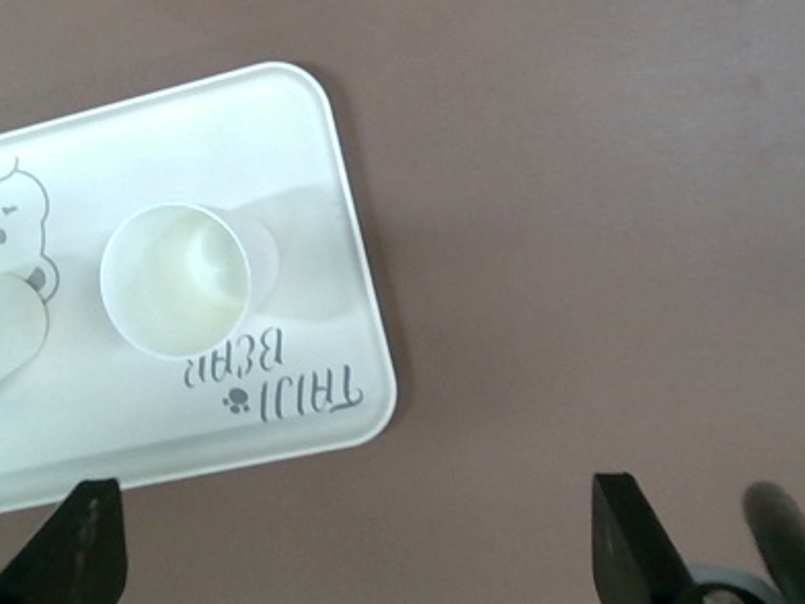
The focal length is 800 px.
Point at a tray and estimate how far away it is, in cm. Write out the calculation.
Location: (27, 204)
Endpoints: (78, 116), (168, 479)
Apparent span = sqrt((168 - 78)^2 + (479 - 116)^2) = 374 px
Physical span: about 22.2 cm
Distance from the camera = focal length * physical span / apparent span = 800 * 22.2 / 374 = 47.5 cm
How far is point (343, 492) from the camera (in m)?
0.460
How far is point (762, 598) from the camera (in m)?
0.103
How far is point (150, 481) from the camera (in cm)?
47.1
